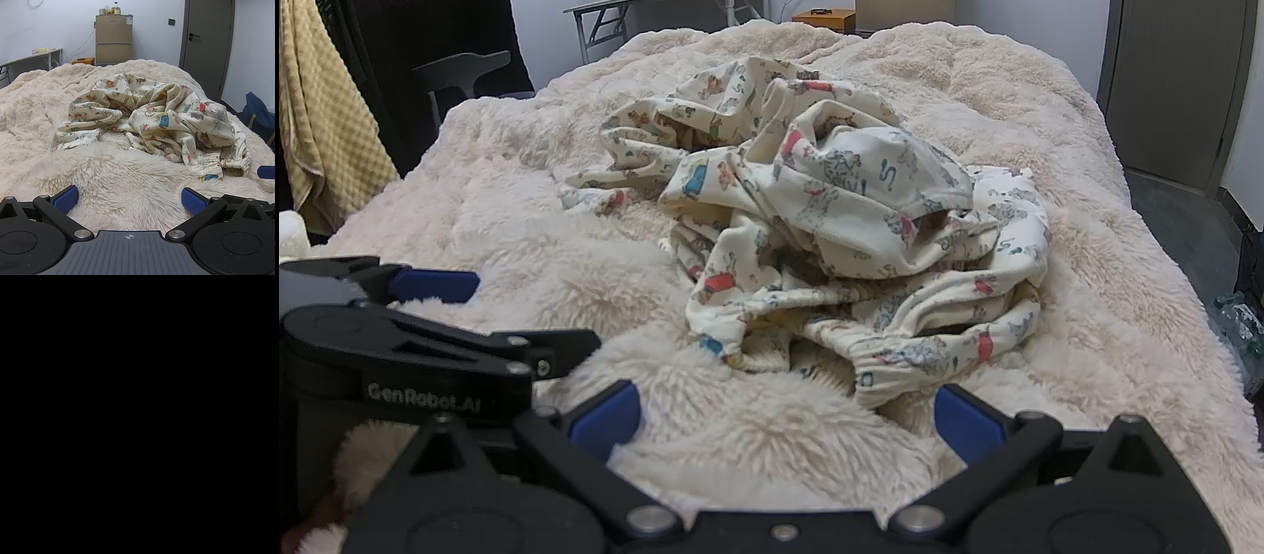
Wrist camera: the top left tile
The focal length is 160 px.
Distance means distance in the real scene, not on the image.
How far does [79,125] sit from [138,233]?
0.733 feet

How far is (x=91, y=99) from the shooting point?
0.27 m

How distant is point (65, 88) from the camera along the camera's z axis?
752mm

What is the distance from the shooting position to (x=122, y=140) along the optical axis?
24.9 cm

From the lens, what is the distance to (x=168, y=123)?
0.679ft

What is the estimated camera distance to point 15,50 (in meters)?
1.39

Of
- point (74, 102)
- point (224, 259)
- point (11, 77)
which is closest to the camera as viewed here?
point (224, 259)

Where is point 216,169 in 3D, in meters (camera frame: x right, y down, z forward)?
(0.094, 0.036, 0.170)

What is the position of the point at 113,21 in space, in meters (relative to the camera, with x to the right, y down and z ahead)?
(-0.197, -1.099, 1.184)

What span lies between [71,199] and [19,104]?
0.58 meters

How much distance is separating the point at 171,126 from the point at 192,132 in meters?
0.03

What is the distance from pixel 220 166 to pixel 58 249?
200mm

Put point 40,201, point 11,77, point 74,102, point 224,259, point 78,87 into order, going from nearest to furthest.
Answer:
1. point 224,259
2. point 40,201
3. point 74,102
4. point 78,87
5. point 11,77

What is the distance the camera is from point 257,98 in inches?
41.62

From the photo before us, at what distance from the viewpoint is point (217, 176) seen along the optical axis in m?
0.17

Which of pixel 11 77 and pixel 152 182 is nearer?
pixel 152 182

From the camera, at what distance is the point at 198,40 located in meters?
1.69

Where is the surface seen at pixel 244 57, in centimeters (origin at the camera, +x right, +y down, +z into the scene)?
(140.6, -108.2, 152.3)

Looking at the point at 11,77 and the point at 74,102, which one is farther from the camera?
the point at 11,77

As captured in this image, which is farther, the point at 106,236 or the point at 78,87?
the point at 78,87

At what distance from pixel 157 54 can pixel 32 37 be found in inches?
63.42

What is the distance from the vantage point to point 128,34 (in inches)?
51.13

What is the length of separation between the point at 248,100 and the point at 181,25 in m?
1.23
